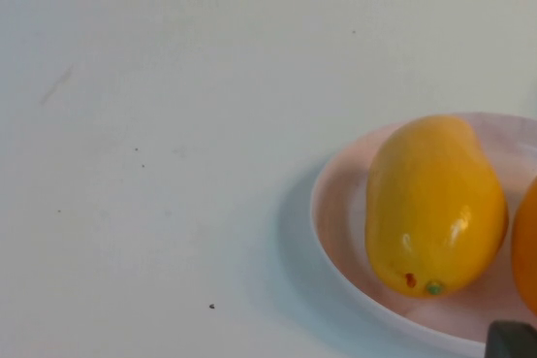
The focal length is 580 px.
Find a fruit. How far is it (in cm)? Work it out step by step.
Position in the image: (436, 203)
Edges: (366, 206), (506, 206)
Size in the image = 506 - 366 = 140 px
Actual size: about 6.1 cm
Depth = focal length * actual size / size in the image = 580 * 6.1 / 140 = 25.3 cm
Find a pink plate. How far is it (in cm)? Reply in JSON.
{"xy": [453, 322], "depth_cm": 27.1}
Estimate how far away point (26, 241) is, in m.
0.331
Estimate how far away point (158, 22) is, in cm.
55.7
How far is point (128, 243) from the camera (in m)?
0.325
